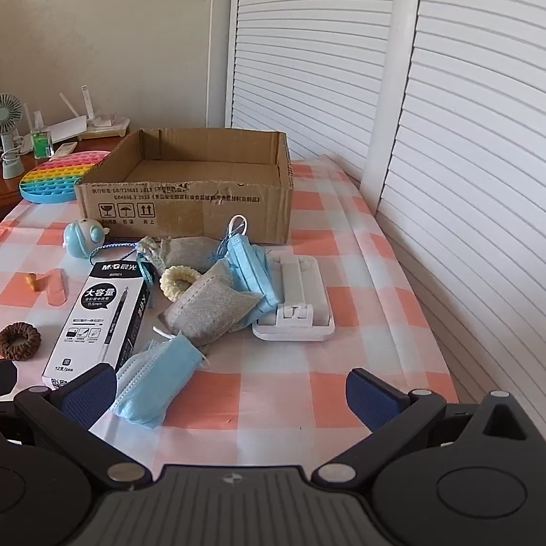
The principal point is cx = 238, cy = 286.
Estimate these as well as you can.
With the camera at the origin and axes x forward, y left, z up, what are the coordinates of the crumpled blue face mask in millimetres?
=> (239, 53, -66)
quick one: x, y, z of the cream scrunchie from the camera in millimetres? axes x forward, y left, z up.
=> (345, 53, 5)
